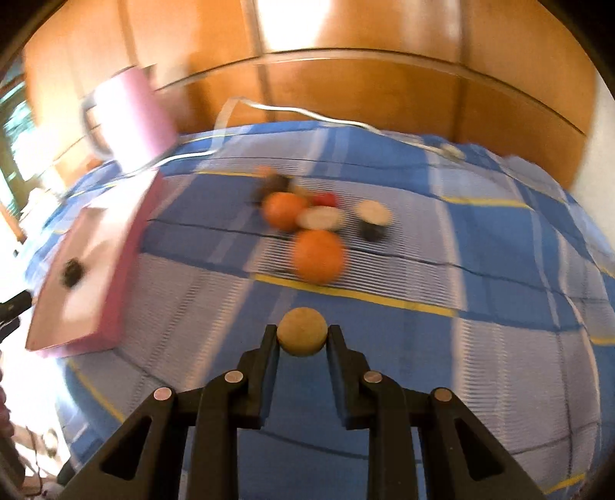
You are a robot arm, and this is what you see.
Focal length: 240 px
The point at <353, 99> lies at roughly 360 millimeters from the camera.
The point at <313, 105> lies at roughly 391 millimeters from the camera.
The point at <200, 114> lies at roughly 451 millimeters from the camera.
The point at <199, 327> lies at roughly 161 millimeters from the camera.
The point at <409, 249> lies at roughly 194 millimeters from the camera.
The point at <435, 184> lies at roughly 244 millimeters from the camera.
